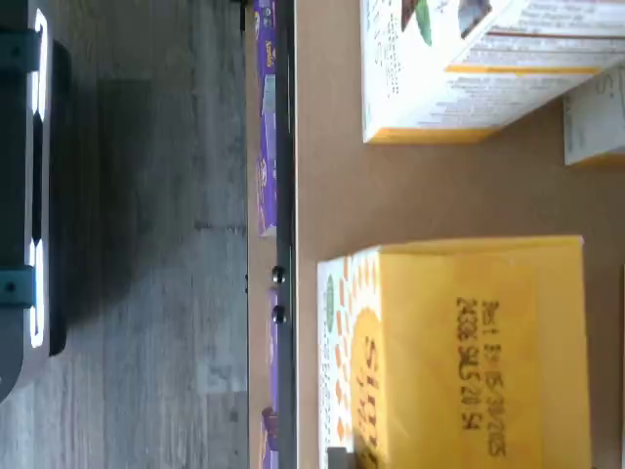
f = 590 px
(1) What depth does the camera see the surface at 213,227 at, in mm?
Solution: 962 mm.
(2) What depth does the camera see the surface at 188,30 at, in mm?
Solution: 977 mm.
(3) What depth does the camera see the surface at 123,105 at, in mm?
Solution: 953 mm.
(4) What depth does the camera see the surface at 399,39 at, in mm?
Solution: 196 mm.
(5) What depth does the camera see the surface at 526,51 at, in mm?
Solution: 155 mm.
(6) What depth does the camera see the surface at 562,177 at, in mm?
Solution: 272 mm.
